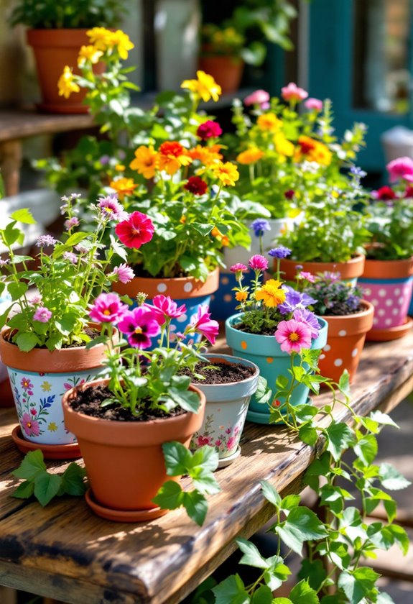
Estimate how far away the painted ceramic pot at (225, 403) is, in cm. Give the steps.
Edges: (245, 360), (218, 467)
Physical size ≈ 17.7 cm
Size in pixels = √((245 - 218)² + (467 - 360)²) = 110 px
Focal length ≈ 890 px
Depth = focal length · physical size / size in pixels = 890 · 17.7 / 110 = 143.2 cm
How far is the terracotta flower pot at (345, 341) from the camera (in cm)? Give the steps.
Edges: (362, 300), (355, 374)
Physical size ≈ 14.8 cm
Size in pixels = √((362 - 355)² + (374 - 300)²) = 74 px
Depth = focal length · physical size / size in pixels = 890 · 14.8 / 74 = 178.0 cm
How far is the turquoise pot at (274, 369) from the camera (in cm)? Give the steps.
Edges: (325, 321), (248, 420)
Physical size ≈ 22.6 cm
Size in pixels = √((325 - 248)² + (420 - 321)²) = 125 px
Depth = focal length · physical size / size in pixels = 890 · 22.6 / 125 = 160.9 cm
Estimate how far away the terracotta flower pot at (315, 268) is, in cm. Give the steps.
Edges: (280, 272), (363, 268)
Physical size ≈ 18.6 cm
Size in pixels = √((363 - 280)² + (272 - 268)²) = 83 px
Depth = focal length · physical size / size in pixels = 890 · 18.6 / 83 = 199.4 cm
